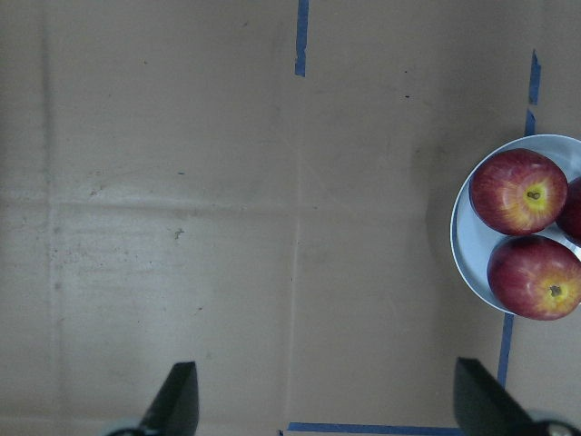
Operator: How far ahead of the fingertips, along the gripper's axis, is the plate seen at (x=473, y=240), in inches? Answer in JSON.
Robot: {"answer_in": 10.7}
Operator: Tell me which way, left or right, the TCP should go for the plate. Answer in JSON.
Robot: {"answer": "right"}
